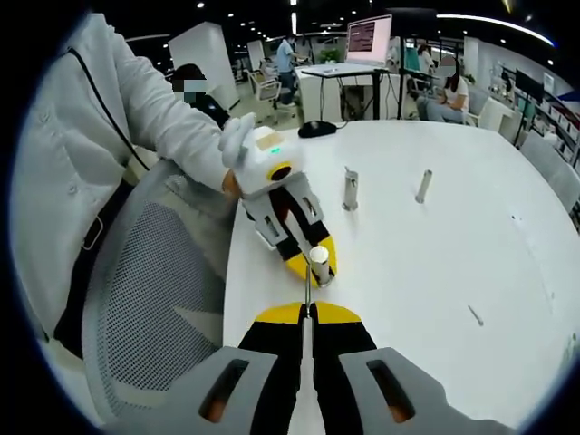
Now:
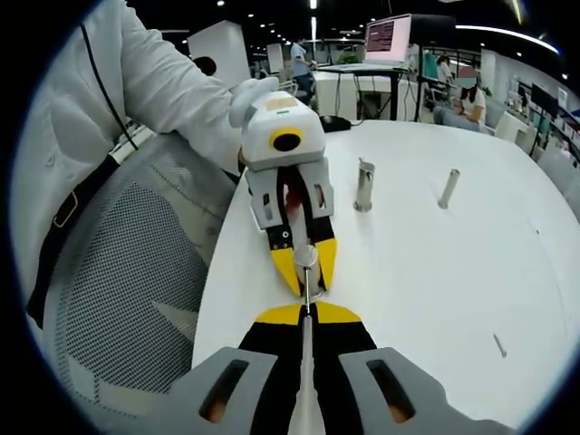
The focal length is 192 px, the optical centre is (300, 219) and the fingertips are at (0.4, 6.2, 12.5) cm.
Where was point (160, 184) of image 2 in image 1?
[173, 200]
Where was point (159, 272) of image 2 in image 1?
[181, 280]
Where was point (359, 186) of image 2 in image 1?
[346, 190]
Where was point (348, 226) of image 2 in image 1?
[339, 224]
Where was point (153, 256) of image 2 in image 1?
[174, 266]
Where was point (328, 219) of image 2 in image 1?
[321, 223]
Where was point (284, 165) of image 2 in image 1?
[274, 188]
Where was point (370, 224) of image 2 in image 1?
[358, 221]
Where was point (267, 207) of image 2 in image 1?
[270, 226]
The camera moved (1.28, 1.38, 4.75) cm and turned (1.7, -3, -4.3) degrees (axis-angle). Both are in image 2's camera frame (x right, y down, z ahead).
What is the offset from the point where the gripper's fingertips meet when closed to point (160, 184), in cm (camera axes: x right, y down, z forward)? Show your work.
Match in image 1: (173, 200)
Lens distortion: too large to triangulate
Depth by eye ≈ 22.0 cm
Right of the camera ≈ -20.2 cm
Down from the camera ≈ -5.0 cm
From the fingertips = (right, down, depth) − fingertips = (-20.2, -5.0, 22.0) − (0.4, 6.2, 12.5) = (-20.6, -11.2, 9.5) cm
Is that point where the fingertips would close? no
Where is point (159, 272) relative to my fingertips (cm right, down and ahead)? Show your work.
Match in image 1: (181, 280)
Lens distortion: too large to triangulate
Depth by eye ≈ 19.2 cm
Right of the camera ≈ -18.2 cm
Down from the camera ≈ 6.9 cm
From the fingertips = (right, down, depth) − fingertips = (-18.2, 6.9, 19.2) − (0.4, 6.2, 12.5) = (-18.6, 0.7, 6.7) cm
Is that point where the fingertips would close? no
